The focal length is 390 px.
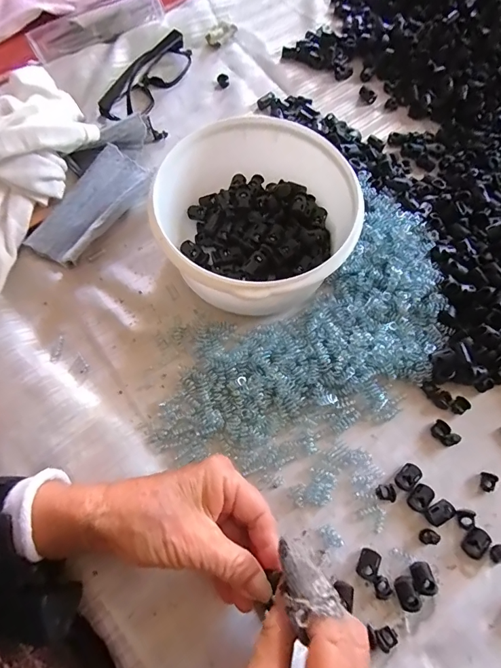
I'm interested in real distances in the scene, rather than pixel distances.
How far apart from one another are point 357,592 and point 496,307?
0.241 metres

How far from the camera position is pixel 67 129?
0.338 meters

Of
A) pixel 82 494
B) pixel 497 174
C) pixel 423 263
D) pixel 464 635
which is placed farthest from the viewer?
pixel 497 174

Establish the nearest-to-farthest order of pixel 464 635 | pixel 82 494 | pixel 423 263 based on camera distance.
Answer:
1. pixel 82 494
2. pixel 464 635
3. pixel 423 263

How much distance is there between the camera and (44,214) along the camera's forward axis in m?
0.361

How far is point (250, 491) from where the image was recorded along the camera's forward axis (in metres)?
0.252

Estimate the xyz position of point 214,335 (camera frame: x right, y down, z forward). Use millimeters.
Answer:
(-30, 1, 328)

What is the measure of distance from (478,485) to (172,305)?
28.4cm

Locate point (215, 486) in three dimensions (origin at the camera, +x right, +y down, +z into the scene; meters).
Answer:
(-0.022, 0.094, 0.242)

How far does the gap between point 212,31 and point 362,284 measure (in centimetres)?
36.6

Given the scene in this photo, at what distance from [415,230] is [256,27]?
1.091ft

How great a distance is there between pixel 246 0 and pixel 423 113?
0.267 m

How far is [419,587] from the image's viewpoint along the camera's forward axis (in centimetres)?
27.1

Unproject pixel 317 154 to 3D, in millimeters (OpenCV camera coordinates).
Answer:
(56, -150, 328)

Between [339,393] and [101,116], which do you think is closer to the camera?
[339,393]

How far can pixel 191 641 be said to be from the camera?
0.840 feet

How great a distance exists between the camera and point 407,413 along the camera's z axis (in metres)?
0.317

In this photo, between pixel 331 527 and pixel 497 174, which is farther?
pixel 497 174

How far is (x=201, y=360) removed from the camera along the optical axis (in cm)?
32.1

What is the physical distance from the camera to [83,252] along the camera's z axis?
1.162ft

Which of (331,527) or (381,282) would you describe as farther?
(381,282)

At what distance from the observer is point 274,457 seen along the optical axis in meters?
0.300

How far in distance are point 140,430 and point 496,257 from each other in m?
0.326
